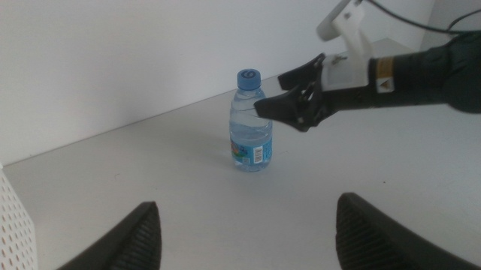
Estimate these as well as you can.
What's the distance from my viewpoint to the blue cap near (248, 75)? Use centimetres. Roughly 45.5 cm from the viewpoint.
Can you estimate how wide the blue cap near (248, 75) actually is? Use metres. 0.030 m, roughly.
